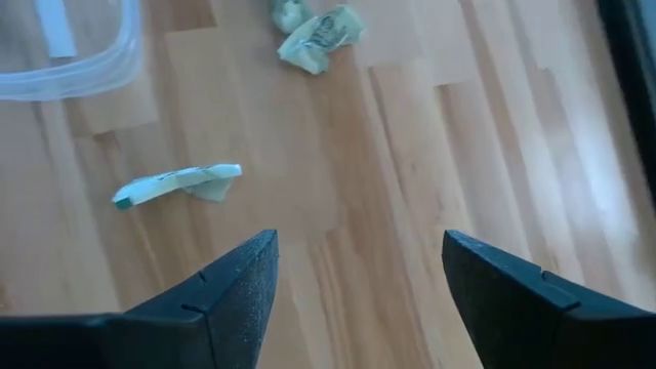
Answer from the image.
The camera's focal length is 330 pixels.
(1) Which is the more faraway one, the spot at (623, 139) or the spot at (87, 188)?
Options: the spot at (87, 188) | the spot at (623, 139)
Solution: the spot at (623, 139)
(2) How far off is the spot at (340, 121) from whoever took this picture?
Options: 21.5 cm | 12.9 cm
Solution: 21.5 cm
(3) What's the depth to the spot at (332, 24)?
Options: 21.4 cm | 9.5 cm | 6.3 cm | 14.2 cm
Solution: 21.4 cm
